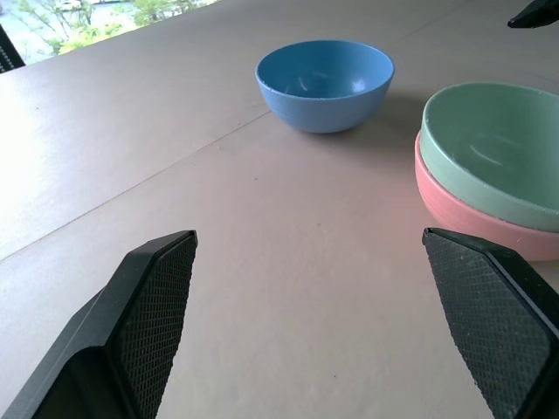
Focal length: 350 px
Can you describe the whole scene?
A robot's black gripper is held over a pale, flat surface. A blue bowl sits on its own, and to the right a green bowl is nested inside a pink one. Some greenery is visible in the top left corner.
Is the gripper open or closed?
It is open.
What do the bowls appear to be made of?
They seem to be made of smooth, glossy plastic or glazed ceramic.
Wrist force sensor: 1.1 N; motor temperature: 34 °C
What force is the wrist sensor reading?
The wrist force sensor reads 1.1 N.
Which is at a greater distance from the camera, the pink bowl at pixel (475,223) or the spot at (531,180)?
the spot at (531,180)
